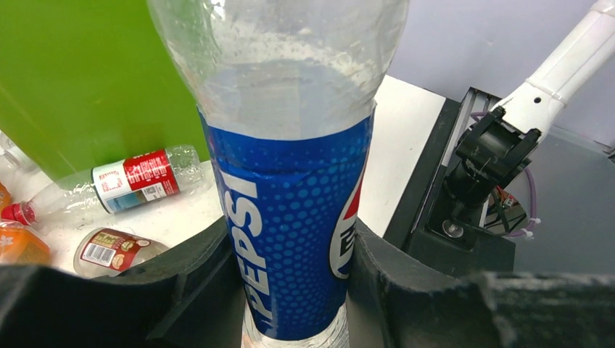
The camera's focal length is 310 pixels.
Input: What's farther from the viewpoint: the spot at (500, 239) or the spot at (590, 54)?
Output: the spot at (500, 239)
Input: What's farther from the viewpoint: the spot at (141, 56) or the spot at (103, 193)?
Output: the spot at (103, 193)
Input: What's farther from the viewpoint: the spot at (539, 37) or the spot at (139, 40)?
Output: the spot at (539, 37)
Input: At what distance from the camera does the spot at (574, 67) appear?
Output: approx. 340 mm
